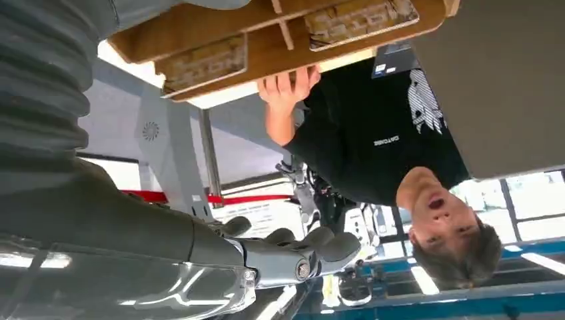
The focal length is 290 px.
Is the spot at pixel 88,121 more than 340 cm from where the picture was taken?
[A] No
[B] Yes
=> [A] No
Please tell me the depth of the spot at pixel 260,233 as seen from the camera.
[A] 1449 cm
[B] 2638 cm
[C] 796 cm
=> [C] 796 cm
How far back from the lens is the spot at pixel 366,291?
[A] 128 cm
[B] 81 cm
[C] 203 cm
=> [C] 203 cm
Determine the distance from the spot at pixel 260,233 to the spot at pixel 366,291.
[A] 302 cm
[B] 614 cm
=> [B] 614 cm
